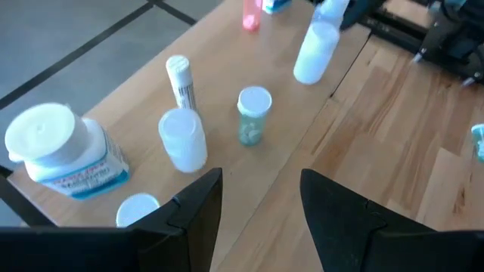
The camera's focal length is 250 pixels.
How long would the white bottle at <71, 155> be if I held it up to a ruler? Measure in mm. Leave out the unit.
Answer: 83
